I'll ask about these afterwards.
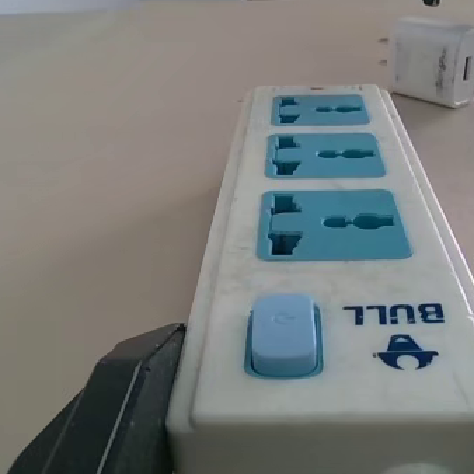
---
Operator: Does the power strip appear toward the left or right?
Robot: right
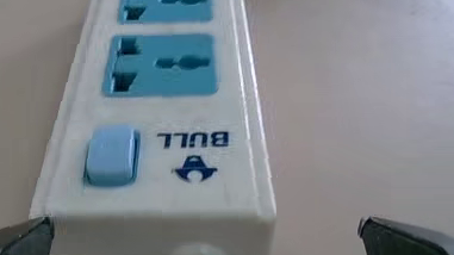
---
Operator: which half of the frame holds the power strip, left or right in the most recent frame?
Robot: left
